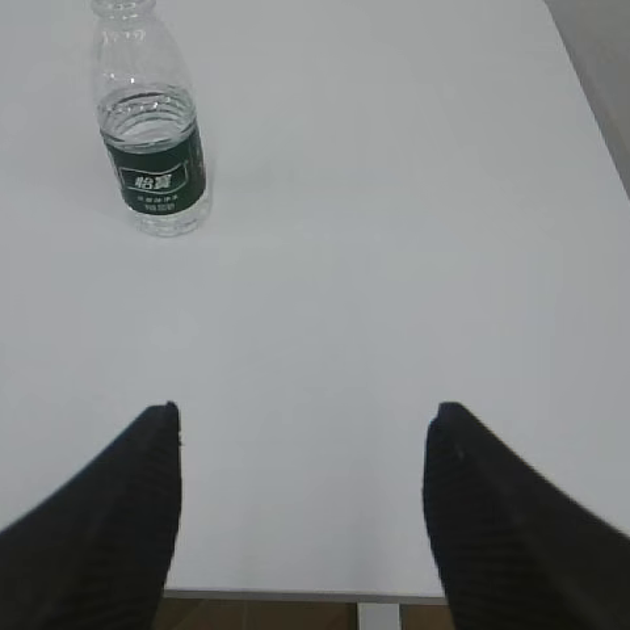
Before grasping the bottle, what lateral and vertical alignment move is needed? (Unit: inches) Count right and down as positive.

(-3.3, -1.3)

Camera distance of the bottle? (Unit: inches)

14.3

